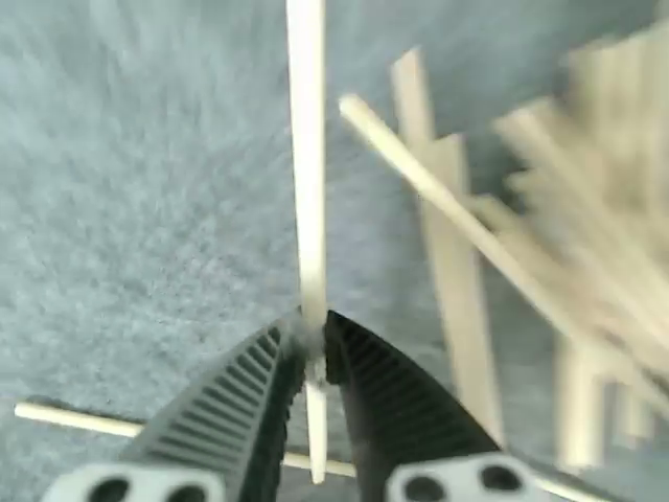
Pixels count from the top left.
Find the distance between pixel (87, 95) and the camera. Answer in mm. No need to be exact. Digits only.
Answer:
160
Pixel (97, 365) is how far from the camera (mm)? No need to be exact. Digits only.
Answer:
205
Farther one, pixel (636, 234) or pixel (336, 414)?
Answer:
pixel (336, 414)
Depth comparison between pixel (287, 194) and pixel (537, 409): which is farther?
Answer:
pixel (537, 409)
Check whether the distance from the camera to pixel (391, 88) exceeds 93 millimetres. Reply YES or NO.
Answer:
YES
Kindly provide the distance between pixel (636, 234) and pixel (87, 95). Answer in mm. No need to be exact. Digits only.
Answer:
211
